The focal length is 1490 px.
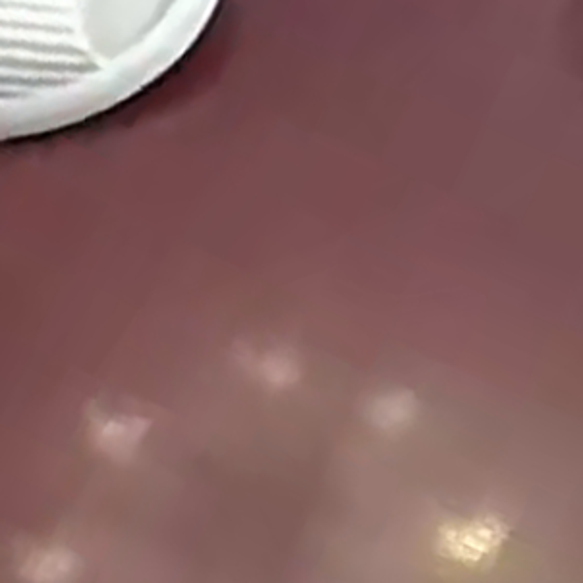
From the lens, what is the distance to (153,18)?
561 mm

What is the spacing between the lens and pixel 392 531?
2.001ft

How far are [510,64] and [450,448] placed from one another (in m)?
0.16

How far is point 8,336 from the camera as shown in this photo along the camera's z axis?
62.1cm

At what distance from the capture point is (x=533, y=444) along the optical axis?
596 mm

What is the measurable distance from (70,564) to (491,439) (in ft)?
0.59

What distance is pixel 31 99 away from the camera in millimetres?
556

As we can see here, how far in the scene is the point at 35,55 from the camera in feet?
1.76

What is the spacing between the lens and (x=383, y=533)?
2.005ft

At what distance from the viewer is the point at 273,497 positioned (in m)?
0.62

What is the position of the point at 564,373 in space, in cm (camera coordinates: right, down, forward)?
(11.0, 3.3, 59.5)

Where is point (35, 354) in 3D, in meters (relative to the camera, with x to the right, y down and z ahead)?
(-0.104, 0.025, 0.624)

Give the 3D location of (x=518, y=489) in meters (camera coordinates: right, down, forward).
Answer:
(0.090, 0.078, 0.596)

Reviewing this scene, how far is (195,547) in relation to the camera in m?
0.62
